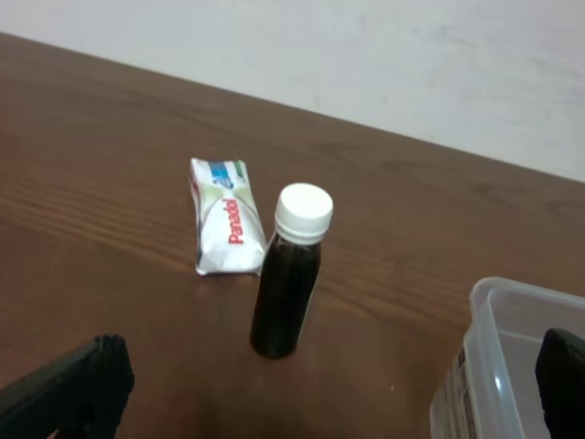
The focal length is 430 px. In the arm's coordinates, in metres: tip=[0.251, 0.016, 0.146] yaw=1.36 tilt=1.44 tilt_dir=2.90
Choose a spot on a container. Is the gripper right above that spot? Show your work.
Container: pixel (486, 401)
Where the gripper would land: below the picture
Error right in the picture ≈ 0.076 m
Error up in the picture ≈ 0.032 m
Picture right, in the arm's axes = (cos(yaw), sin(yaw)) = (cos(1.36), sin(1.36)) = (0.209, 0.978)
Picture up, in the arm's axes = (-sin(yaw), cos(yaw)) = (-0.978, 0.209)
Move = error right × picture right + error up × picture up = 0.076 × (0.209, 0.978) + 0.032 × (-0.978, 0.209) = (-0.015, 0.081) m
Goal = tip + move = (0.251, 0.016) + (-0.015, 0.081) = (0.236, 0.097) m
Length of the move = √((-0.015)² + 0.081²) = 0.082 m
Lined up (within 0.02 m)? 0.082 ≥ 0.02, so no
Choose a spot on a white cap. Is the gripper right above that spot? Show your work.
White cap: pixel (304, 205)
Where the gripper would land: below the picture
Error right in the picture ≈ 0.000 m
Error up in the picture ≈ 0.123 m
Picture right, in the arm's axes = (cos(yaw), sin(yaw)) = (cos(1.36), sin(1.36)) = (0.209, 0.978)
Picture up, in the arm's axes = (-sin(yaw), cos(yaw)) = (-0.978, 0.209)
Move = error right × picture right + error up × picture up = 0.000 × (0.209, 0.978) + 0.123 × (-0.978, 0.209) = (-0.120, 0.026) m
Goal = tip + move = (0.251, 0.016) + (-0.120, 0.026) = (0.131, 0.042) m
Length of the move = √((-0.120)² + 0.026²) = 0.123 m
Lined up (within 0.02 m)? 0.123 ≥ 0.02, so no
